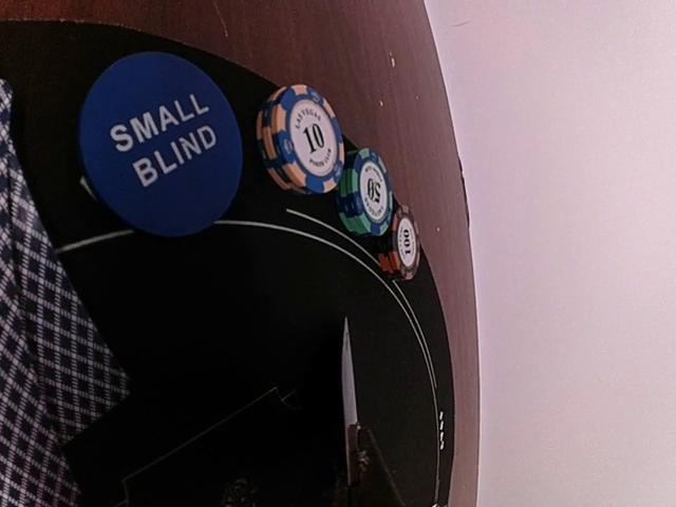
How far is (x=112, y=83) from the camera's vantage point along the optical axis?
6.3 centimetres

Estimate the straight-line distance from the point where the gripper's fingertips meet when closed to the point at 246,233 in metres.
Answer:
0.068

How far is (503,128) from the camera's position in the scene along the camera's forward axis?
38.6cm

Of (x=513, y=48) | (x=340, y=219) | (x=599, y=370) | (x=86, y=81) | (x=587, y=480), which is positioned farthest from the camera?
(x=587, y=480)

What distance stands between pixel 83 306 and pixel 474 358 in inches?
16.92

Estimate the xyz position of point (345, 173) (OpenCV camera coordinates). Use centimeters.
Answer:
(0.1, -3.1, 14.5)

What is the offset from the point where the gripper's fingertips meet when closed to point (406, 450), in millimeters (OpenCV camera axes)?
(38, 73, 109)

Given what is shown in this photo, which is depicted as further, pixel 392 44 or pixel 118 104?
pixel 392 44

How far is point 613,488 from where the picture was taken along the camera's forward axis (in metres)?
0.381

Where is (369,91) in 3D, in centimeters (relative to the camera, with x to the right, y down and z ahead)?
(1.5, -9.3, 19.5)

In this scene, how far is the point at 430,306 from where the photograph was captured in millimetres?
250

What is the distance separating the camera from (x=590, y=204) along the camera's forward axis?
0.353 metres

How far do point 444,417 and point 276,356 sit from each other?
0.738 ft

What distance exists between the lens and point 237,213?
0.335 ft

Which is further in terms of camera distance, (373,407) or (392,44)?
(392,44)

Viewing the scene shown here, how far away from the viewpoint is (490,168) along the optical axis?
40.5cm

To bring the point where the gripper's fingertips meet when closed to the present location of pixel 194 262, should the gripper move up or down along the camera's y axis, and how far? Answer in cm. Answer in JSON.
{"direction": "up", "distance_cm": 5.1}

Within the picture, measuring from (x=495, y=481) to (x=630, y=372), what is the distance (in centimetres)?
29.0

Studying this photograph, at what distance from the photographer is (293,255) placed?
0.124 meters

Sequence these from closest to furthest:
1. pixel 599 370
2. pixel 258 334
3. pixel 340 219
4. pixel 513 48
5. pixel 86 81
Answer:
pixel 86 81, pixel 258 334, pixel 340 219, pixel 513 48, pixel 599 370

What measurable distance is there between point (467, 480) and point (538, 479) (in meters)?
0.179

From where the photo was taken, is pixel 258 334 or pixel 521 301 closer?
pixel 258 334

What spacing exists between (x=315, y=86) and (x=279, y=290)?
0.301 feet

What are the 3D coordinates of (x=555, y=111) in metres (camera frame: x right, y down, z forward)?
(0.250, -0.164, 0.351)

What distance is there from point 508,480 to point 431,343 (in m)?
0.443

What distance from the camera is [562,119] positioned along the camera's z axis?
348mm

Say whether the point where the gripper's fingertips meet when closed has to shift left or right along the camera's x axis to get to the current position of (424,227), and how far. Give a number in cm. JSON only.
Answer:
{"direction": "right", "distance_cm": 5.7}
